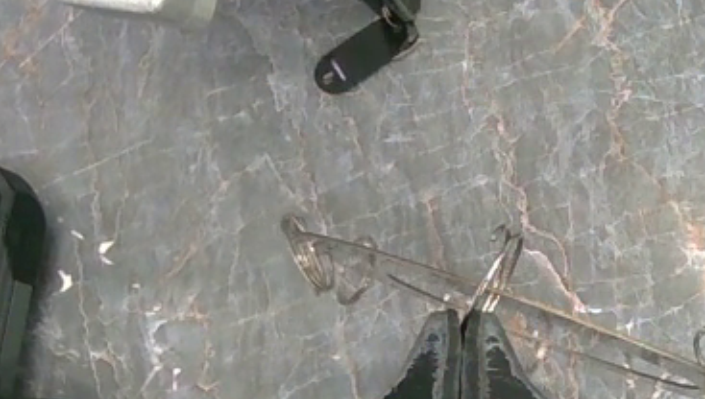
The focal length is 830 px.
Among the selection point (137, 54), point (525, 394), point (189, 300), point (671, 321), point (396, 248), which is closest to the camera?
point (525, 394)

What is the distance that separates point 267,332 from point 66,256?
0.372 feet

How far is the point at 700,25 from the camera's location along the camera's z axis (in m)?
0.334

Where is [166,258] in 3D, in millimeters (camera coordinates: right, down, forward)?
(-83, 27, 396)

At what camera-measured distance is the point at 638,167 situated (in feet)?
1.076

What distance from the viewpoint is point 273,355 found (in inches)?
14.32

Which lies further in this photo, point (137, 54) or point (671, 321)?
point (137, 54)

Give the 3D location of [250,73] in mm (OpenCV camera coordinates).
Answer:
(-46, -59, 407)

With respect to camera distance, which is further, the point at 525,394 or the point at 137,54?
the point at 137,54

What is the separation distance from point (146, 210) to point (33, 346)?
0.082 metres

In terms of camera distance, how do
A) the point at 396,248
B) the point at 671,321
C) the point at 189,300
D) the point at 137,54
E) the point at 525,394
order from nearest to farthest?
the point at 525,394, the point at 671,321, the point at 396,248, the point at 189,300, the point at 137,54

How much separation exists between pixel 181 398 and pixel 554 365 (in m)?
0.164

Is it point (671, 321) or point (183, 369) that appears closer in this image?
point (671, 321)

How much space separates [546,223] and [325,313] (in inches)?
4.01

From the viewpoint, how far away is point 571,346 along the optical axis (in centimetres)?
31.9

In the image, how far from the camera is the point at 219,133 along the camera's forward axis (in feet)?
1.324

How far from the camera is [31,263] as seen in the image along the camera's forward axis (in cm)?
39.6

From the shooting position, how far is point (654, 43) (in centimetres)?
33.9

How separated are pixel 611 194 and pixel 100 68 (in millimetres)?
262

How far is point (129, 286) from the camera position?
39.8 centimetres

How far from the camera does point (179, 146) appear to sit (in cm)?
40.9

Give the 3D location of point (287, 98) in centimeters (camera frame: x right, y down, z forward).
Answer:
(-2.9, -4.6, 39.6)

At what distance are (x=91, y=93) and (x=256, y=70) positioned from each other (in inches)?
3.51
